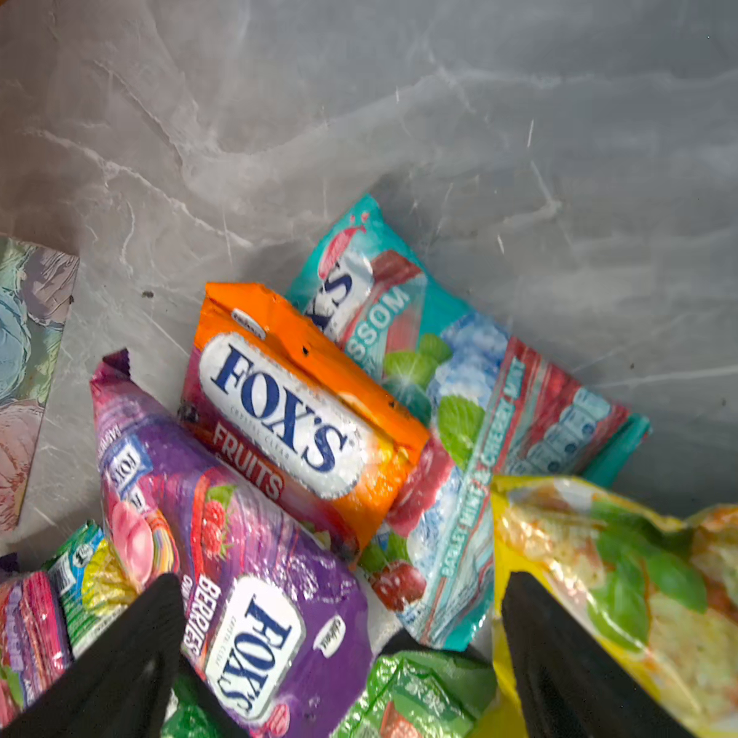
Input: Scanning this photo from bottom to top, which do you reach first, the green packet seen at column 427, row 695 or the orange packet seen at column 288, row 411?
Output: the green packet
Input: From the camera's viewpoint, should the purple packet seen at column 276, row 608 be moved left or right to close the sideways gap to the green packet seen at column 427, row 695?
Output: right
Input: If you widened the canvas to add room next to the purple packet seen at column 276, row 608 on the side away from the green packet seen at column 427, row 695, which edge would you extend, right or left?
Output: left
